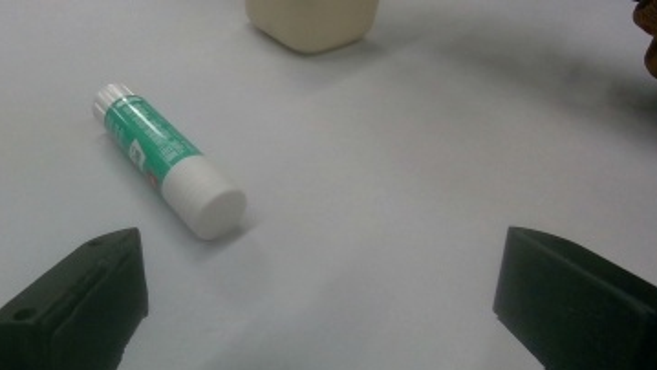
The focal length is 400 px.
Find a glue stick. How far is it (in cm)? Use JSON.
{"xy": [202, 195], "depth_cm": 15.5}
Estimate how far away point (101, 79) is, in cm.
24.5
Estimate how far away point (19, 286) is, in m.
0.147
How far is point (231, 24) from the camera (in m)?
0.311
